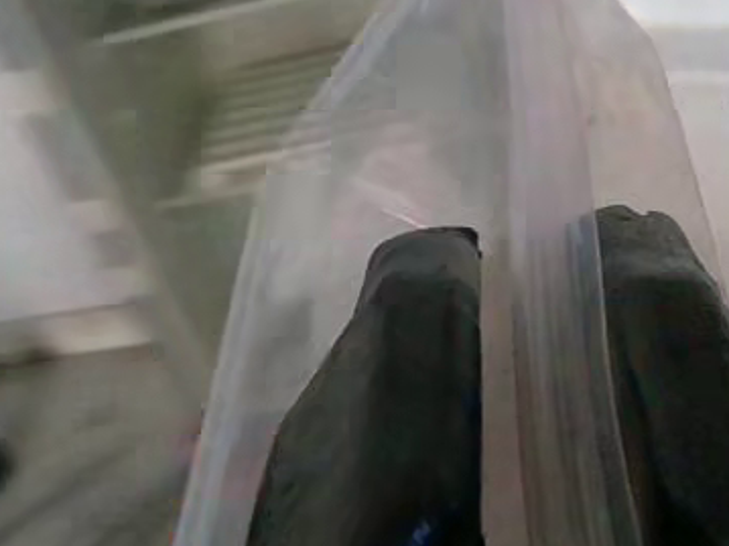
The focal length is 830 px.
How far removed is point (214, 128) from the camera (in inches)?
34.74

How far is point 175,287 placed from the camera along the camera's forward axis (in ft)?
2.810

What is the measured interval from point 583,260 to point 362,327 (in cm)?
2.3

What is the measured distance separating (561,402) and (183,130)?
0.863 m

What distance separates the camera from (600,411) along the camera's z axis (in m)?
0.070

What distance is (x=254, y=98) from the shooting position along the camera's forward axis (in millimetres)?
903

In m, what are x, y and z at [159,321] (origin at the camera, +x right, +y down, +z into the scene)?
(-0.199, 0.045, 0.843)

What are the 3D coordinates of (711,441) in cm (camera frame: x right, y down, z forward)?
(2.6, 1.3, 6.1)

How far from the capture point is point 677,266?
0.242ft

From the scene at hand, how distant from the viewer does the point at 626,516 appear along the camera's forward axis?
65mm

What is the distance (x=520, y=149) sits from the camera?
0.090 metres

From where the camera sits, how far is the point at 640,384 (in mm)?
66

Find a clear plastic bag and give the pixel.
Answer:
(482, 86)
